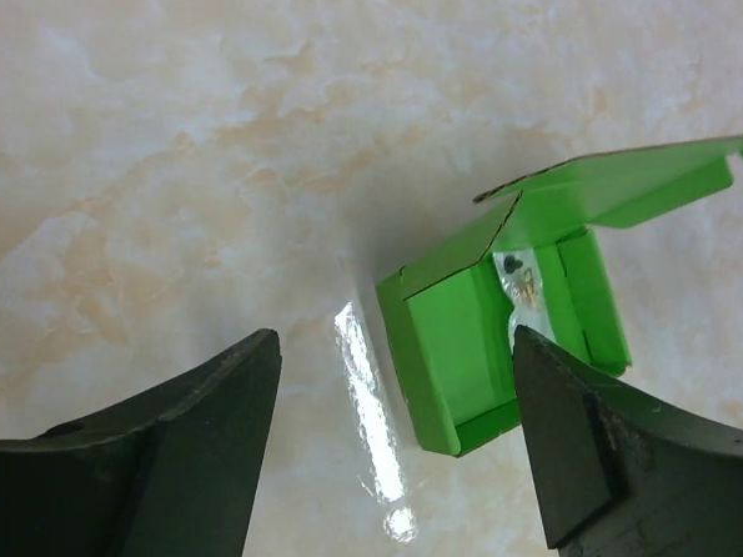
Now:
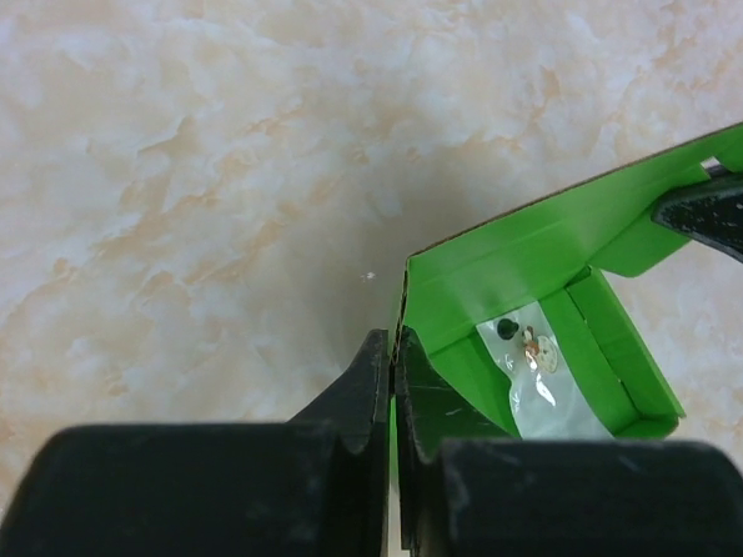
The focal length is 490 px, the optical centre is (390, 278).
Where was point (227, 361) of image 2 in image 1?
[311, 263]
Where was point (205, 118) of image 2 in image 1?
[323, 46]
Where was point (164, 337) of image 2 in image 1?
[259, 227]
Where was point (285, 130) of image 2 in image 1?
[387, 76]
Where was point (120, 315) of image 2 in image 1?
[224, 196]
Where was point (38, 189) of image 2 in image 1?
[172, 66]
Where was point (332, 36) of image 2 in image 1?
[435, 11]
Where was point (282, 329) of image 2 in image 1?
[362, 246]
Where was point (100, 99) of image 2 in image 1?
[238, 5]
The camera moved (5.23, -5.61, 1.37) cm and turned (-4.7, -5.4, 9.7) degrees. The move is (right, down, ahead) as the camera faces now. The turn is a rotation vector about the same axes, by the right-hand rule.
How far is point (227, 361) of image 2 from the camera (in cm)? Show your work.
Match in image 1: (311, 263)
Lens distortion: small
Without the rotation = (311, 263) rotated by (4.7, 5.4, -9.7) degrees = (353, 233)
Parallax in y = 233 - 361 = -128 px
Pixels from centre = 233 - 278 = -45 px
Depth = (focal length × move down - pixels from centre × move ahead) / parallax = (490 × (-5.61) - (-45) × 1.37) / (-128) = (-2748.9 - (-61.65)) / (-128) = -2687.25 / (-128) = 21.0 cm
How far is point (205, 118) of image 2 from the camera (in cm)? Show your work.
Match in image 1: (323, 46)
Lens distortion: small
Without the rotation = (323, 46) rotated by (4.7, 5.4, -9.7) degrees = (325, 10)
Parallax in x = 325 - 205 = 120 px
Pixels from centre = 325 - 390 = -65 px
Depth = (focal length × move right - pixels from centre × move ahead) / parallax = (490 × 5.23 - (-65) × 1.37) / 120 = (2562.7 - (-89.05)) / 120 = 2651.75 / 120 = 22.1 cm
